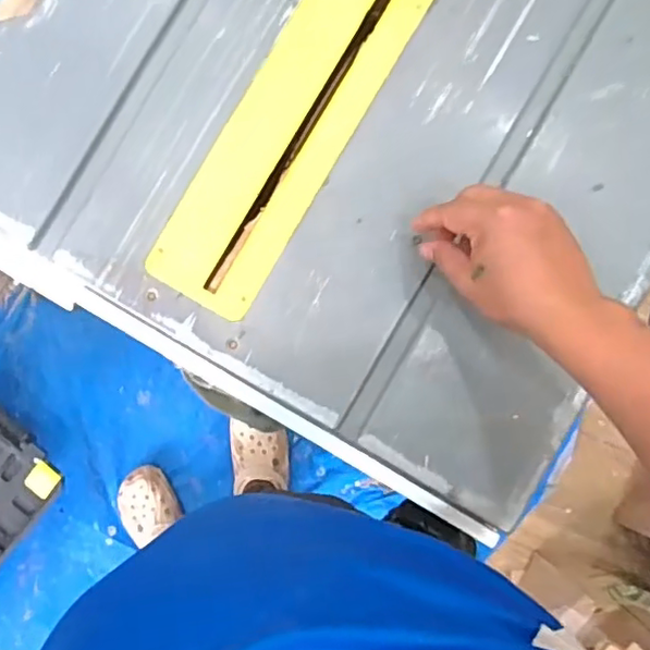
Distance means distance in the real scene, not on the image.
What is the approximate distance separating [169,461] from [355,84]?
100.5cm

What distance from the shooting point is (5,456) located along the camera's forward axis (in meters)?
1.146

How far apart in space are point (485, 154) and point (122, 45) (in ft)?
1.054

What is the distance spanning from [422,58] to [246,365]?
301 mm

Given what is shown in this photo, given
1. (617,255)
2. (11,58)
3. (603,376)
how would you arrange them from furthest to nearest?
(617,255), (11,58), (603,376)

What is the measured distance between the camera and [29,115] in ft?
1.753

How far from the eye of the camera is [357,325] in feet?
1.864

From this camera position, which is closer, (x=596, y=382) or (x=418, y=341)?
(x=596, y=382)

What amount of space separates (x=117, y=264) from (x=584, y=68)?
0.432 metres

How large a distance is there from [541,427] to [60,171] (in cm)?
45.6

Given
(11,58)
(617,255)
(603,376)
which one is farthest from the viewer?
(617,255)

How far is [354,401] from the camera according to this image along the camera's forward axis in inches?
22.15

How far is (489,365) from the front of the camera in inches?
22.62

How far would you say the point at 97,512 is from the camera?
1.361 metres

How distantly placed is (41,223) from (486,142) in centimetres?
38.2

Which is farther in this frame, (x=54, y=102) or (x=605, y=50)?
(x=605, y=50)

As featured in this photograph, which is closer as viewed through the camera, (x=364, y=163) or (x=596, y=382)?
(x=596, y=382)

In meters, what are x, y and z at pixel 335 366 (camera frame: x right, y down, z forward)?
(0.006, 0.036, 0.562)

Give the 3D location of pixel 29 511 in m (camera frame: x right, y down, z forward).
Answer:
(-0.538, 0.338, 1.145)

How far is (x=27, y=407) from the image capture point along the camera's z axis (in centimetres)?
132.5

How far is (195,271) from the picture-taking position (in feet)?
1.805

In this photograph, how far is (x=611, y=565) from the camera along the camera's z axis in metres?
1.392

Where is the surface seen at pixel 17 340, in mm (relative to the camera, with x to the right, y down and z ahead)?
(-645, 33, 1322)
